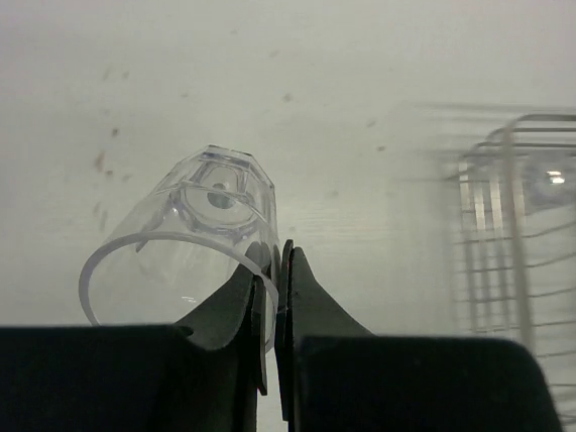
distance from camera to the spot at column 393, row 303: 39.1 cm
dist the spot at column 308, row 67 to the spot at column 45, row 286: 31.1 cm
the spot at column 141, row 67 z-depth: 36.0 cm
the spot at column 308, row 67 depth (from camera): 39.5 cm
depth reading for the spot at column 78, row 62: 34.9 cm
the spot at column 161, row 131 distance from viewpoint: 35.9 cm
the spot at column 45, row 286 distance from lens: 32.9 cm
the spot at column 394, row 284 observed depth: 39.4 cm
